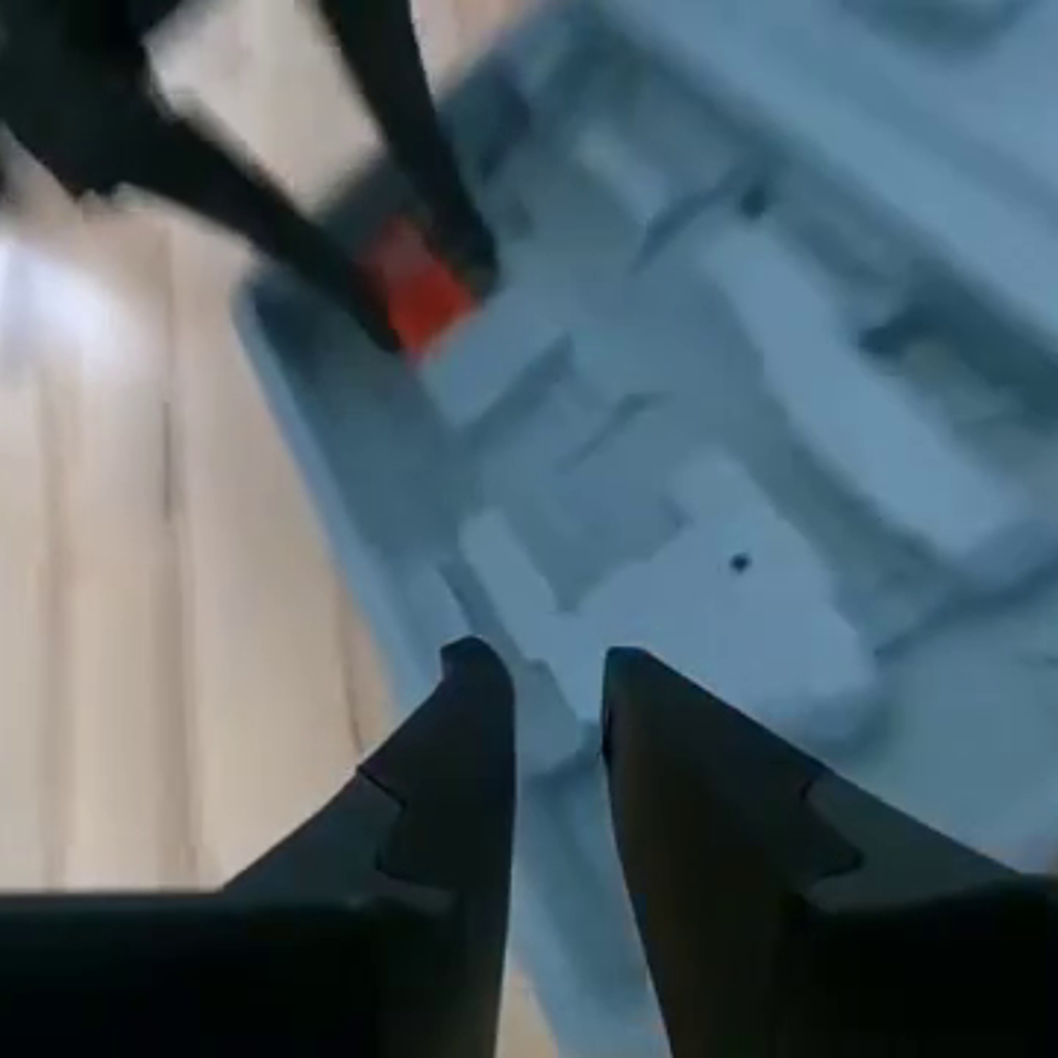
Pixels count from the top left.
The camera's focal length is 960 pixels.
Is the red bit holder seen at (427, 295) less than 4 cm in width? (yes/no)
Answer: Yes
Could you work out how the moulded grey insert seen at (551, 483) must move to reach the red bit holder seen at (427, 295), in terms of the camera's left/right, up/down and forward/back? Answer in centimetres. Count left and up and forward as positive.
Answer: (2.6, 4.5, 2.9)
